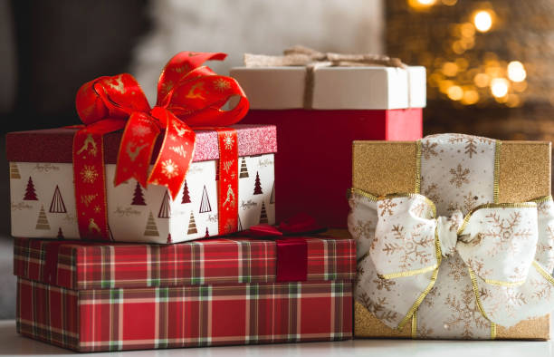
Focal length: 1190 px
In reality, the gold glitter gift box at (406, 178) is 14.5 cm wide.
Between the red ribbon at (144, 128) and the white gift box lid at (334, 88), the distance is 19.1 cm.
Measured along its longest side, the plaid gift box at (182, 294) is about 23.7 cm.
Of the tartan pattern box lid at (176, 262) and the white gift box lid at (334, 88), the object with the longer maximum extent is the tartan pattern box lid.
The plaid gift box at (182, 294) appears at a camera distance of 85.2 cm.
